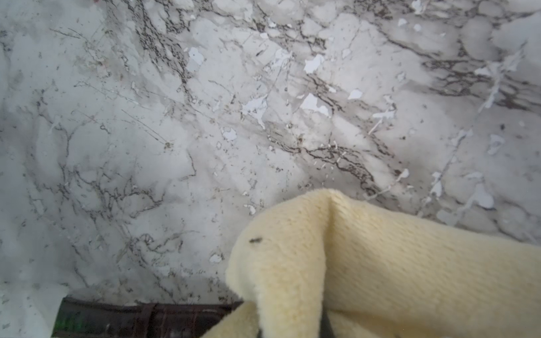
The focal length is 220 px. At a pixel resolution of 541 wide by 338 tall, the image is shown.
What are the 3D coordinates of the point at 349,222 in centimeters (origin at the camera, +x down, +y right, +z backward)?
(1.9, 3.0, -8.2)

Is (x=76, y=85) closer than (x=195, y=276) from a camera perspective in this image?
No

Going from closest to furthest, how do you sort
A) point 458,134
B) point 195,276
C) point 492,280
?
point 492,280
point 458,134
point 195,276

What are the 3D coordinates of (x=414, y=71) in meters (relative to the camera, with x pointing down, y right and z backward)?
(-0.046, 0.074, -0.110)

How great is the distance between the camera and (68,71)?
7.24 inches

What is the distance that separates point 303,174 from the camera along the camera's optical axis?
0.383 ft

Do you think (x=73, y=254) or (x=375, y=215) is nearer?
(x=375, y=215)

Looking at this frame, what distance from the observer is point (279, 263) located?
0.229ft

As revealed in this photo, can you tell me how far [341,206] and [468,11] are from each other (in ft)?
0.386

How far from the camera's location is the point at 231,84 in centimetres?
13.9

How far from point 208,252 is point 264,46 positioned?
0.381 feet

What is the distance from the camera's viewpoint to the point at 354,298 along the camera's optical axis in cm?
8.5

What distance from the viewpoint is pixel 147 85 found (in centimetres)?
15.8

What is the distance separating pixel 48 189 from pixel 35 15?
0.483ft

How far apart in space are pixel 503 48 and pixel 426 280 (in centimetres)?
11.1

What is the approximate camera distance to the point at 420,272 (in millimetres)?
75

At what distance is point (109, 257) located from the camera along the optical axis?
0.469ft

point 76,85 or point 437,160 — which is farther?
point 76,85

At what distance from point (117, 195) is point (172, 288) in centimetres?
6.6

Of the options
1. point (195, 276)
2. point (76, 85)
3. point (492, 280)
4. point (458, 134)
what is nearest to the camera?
point (492, 280)

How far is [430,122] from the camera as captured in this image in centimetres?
10.4

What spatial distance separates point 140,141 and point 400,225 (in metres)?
0.155

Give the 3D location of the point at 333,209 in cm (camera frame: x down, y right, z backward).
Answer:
(1.4, 2.4, -8.4)
